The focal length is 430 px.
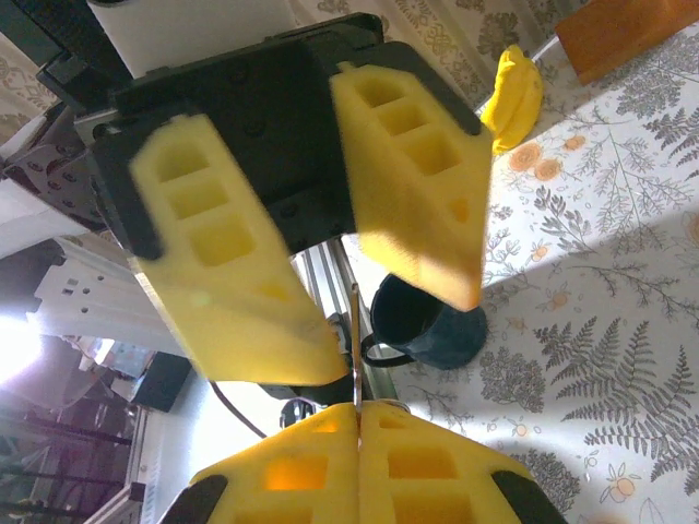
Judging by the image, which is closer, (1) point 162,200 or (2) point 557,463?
(1) point 162,200

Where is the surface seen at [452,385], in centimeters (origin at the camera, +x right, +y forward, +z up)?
(10.0, 42.4, -12.4)

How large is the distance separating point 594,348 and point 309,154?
321mm

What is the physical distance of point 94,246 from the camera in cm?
63.1

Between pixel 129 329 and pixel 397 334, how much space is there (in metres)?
0.254

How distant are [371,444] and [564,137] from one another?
19.65 inches

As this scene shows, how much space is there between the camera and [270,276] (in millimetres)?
76

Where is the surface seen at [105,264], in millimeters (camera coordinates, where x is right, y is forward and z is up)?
(-236, 404, -3)

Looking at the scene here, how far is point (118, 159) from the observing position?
0.299 feet

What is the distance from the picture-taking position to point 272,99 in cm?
11.9

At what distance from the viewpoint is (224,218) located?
8.3 cm

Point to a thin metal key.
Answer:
[356, 349]

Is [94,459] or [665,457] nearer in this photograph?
[665,457]

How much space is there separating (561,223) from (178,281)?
16.84 inches

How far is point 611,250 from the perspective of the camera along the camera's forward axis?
37.8 cm

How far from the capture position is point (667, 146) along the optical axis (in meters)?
0.388

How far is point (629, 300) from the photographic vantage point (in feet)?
1.140

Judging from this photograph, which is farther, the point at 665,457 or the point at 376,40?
the point at 665,457
